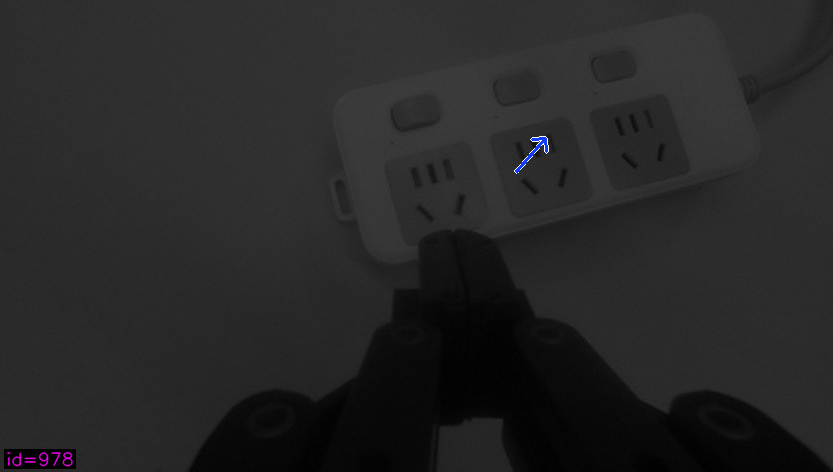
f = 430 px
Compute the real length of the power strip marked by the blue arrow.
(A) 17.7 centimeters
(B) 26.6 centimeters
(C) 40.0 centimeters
A
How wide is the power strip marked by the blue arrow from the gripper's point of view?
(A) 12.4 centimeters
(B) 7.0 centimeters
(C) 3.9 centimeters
B
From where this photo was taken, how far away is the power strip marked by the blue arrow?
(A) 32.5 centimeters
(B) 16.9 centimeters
B
